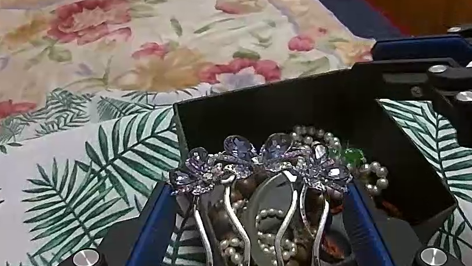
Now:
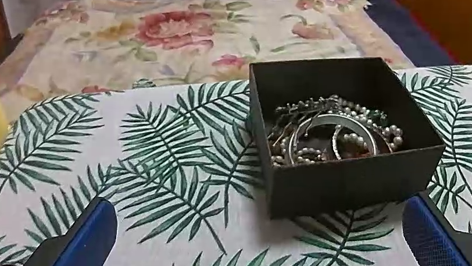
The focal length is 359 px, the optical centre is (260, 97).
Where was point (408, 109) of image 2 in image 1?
[396, 145]
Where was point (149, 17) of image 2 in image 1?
[60, 9]
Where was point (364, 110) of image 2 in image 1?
[331, 141]
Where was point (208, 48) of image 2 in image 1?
[126, 37]
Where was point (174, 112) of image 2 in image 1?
[85, 171]
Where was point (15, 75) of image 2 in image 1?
out of view
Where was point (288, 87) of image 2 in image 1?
[229, 126]
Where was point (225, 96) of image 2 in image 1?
[146, 138]
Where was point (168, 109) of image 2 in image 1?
[78, 167]
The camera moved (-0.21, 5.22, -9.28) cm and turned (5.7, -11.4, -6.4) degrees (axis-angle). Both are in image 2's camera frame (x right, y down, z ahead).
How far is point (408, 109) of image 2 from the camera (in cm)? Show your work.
Same point in image 1: (396, 145)
Lens distortion: too large to triangulate
Depth by eye ≈ 28.3 cm
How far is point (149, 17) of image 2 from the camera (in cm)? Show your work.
Same point in image 1: (60, 9)
Lens distortion: too large to triangulate
Depth by eye ≈ 124.9 cm
